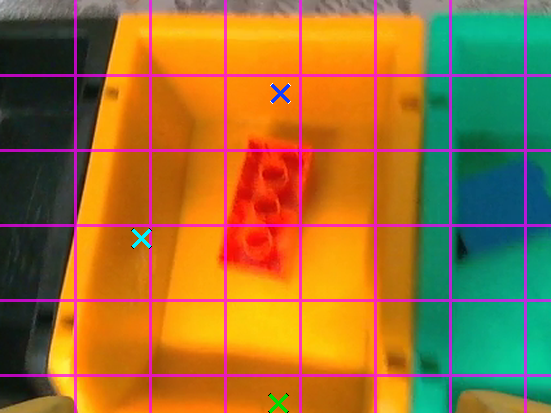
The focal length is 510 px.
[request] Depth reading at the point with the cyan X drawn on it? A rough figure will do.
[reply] 214 mm
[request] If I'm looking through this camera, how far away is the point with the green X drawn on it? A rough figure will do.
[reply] 228 mm
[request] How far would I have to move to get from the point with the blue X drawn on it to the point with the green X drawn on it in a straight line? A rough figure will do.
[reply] 141 mm
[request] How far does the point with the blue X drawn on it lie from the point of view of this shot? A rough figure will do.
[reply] 230 mm
